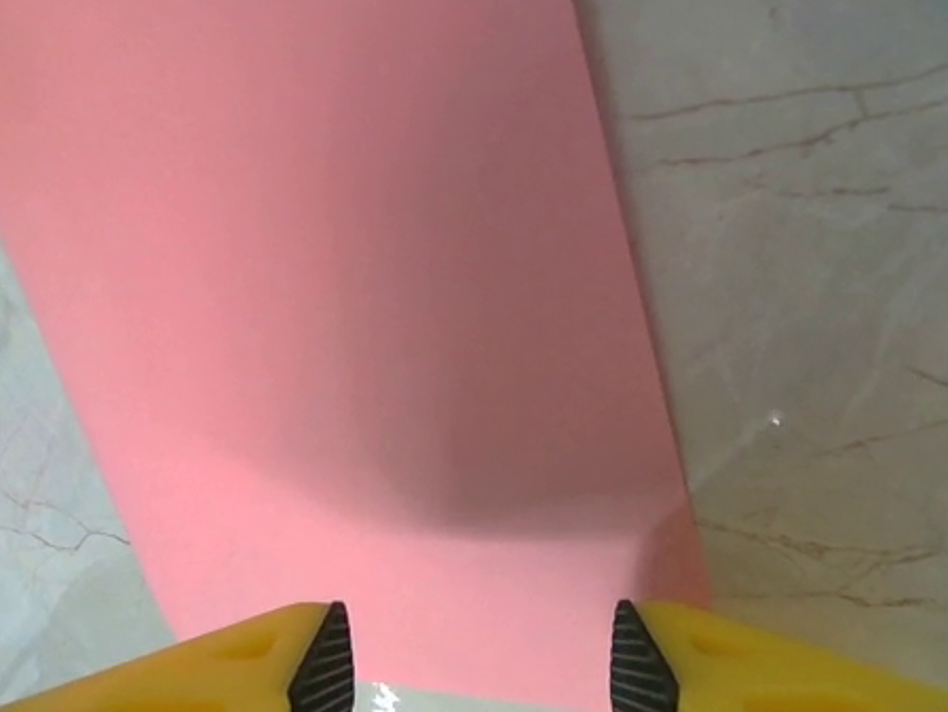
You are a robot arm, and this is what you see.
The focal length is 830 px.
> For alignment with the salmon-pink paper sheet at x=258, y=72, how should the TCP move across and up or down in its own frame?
Move the gripper 2.4 cm to the left and 5.8 cm up.
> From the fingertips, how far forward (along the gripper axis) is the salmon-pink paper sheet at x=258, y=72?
Close to 2.4 cm.
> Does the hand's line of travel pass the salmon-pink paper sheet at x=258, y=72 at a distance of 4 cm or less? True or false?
False.
